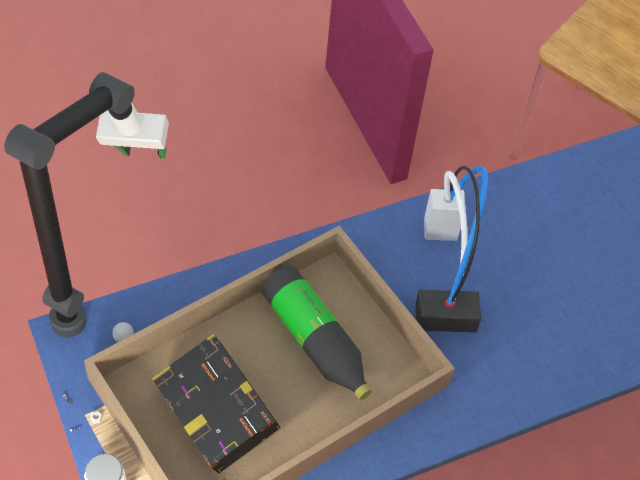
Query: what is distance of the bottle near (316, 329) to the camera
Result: Approximately 2.3 m
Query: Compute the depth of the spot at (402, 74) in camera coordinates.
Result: Approximately 3.2 m
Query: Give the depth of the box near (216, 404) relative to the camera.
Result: Approximately 2.2 m
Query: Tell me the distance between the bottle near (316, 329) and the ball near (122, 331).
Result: Approximately 0.4 m
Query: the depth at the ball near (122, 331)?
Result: Approximately 2.4 m
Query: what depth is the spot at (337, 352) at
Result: Approximately 2.3 m
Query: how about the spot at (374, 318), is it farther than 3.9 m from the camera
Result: No
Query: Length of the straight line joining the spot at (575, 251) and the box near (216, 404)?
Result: Approximately 0.9 m
